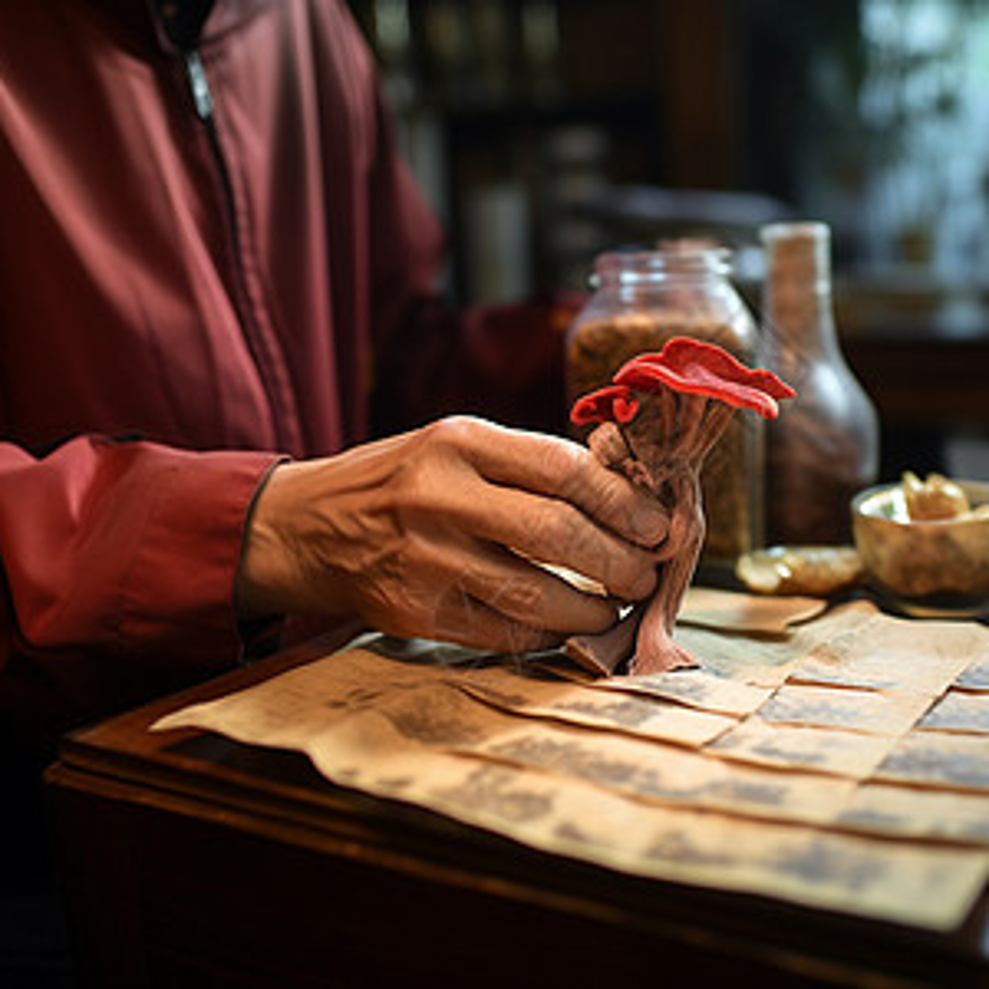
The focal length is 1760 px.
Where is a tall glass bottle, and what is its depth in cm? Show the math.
Pixel: (822, 387)
Endpoints: (796, 225), (825, 542)
Size in pixels = sqrt((825 - 796)^2 + (542 - 225)^2) = 318 px
Physical size ≈ 14.4 cm
Depth = focal length * physical size / size in pixels = 1760 * 14.4 / 318 = 79.7 cm
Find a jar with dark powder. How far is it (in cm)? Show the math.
Pixel: (647, 328)
Endpoints: (631, 252), (753, 548)
Size in pixels = sqrt((753 - 631)^2 + (548 - 252)^2) = 320 px
Physical size ≈ 13.7 cm
Depth = focal length * physical size / size in pixels = 1760 * 13.7 / 320 = 75.3 cm
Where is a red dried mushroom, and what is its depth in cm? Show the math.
Pixel: (670, 469)
Endpoints: (631, 670), (690, 337)
Size in pixels = sqrt((690 - 631)^2 + (670 - 337)^2) = 338 px
Physical size ≈ 12.0 cm
Depth = focal length * physical size / size in pixels = 1760 * 12.0 / 338 = 62.5 cm
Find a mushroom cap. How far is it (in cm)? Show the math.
Pixel: (703, 377)
Endpoints: (624, 364), (792, 393)
Size in pixels = sqrt((792 - 624)^2 + (393 - 364)^2) = 170 px
Physical size ≈ 6.0 cm
Depth = focal length * physical size / size in pixels = 1760 * 6.0 / 170 = 62.1 cm
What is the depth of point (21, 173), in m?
0.777
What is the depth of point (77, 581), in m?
0.637
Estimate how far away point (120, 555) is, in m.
0.639
